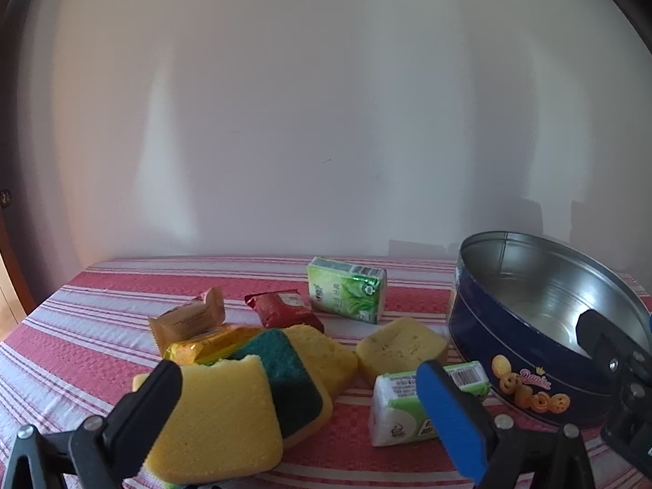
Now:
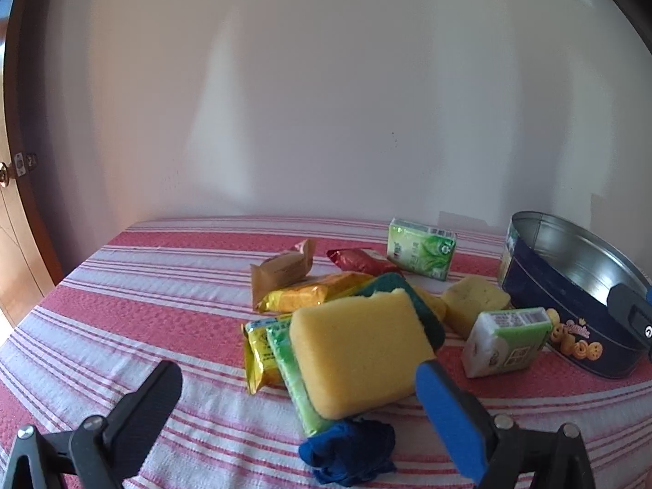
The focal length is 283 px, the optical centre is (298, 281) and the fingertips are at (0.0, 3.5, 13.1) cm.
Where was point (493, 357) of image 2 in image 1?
[395, 429]
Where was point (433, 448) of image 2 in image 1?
out of view
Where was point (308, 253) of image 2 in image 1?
[215, 302]
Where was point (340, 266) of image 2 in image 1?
[257, 312]
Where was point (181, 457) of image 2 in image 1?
out of view
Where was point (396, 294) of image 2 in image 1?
[246, 363]
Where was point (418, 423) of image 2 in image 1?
out of view
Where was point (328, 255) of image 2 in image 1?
[246, 301]
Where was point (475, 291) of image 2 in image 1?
[401, 338]
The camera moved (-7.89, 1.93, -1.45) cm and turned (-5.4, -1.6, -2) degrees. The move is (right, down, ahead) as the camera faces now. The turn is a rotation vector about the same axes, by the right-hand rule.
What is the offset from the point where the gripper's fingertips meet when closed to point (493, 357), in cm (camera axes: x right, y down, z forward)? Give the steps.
In image 1: (395, 429)
Lens distortion: too large to triangulate
Depth ≈ 15.5 cm
Right of the camera ≈ 13.3 cm
Down from the camera ≈ 5.3 cm
From the fingertips = (right, down, depth) − fingertips = (13.3, 5.3, 15.5) − (0.0, 3.5, 13.1) = (13.3, 1.8, 2.4) cm
If I closed now, would that point be between the fingertips? no
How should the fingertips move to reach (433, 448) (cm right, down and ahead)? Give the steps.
In image 1: out of view, so can't triangulate
Depth ≈ 13.6 cm
Right of the camera ≈ 8.3 cm
Down from the camera ≈ 10.2 cm
From the fingertips = (right, down, depth) − fingertips = (8.3, 10.2, 13.6) − (0.0, 3.5, 13.1) = (8.3, 6.7, 0.5) cm
If I closed now, would that point be between the fingertips? no
